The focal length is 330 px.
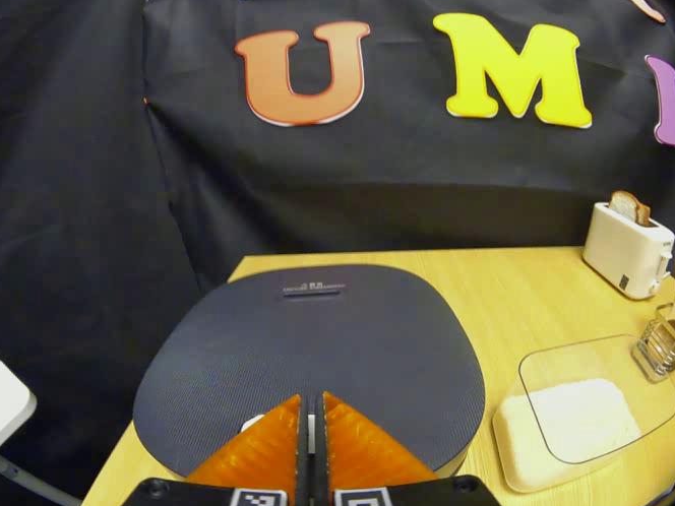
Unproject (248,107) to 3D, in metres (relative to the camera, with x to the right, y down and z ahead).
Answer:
(-0.202, -0.394, 0.669)

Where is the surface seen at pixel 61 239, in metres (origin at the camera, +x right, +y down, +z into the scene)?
(-0.653, -0.049, 0.559)

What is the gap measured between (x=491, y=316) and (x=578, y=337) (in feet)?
0.542

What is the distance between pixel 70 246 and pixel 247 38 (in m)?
0.720

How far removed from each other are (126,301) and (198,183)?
0.415m

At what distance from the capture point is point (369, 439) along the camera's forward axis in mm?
98

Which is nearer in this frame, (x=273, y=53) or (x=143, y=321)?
(x=273, y=53)

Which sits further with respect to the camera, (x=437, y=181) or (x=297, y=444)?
(x=437, y=181)

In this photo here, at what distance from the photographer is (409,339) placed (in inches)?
8.25

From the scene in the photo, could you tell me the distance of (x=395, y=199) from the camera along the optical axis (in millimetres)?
709

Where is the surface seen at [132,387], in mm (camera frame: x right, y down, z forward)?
(-618, 459, 753)

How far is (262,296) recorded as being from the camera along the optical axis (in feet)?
0.884

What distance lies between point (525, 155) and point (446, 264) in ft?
1.095

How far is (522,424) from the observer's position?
0.814 feet

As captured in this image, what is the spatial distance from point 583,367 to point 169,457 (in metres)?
0.424

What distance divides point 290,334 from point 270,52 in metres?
0.730

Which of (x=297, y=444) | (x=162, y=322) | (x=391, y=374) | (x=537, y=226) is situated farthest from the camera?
(x=162, y=322)

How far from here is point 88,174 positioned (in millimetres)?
589

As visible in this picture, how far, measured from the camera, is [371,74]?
1.956 feet

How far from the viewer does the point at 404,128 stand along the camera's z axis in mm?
633

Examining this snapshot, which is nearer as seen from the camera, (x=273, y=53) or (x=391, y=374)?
(x=391, y=374)

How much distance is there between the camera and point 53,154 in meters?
0.495

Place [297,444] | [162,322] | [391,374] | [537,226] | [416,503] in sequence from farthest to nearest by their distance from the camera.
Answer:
[162,322], [537,226], [391,374], [297,444], [416,503]
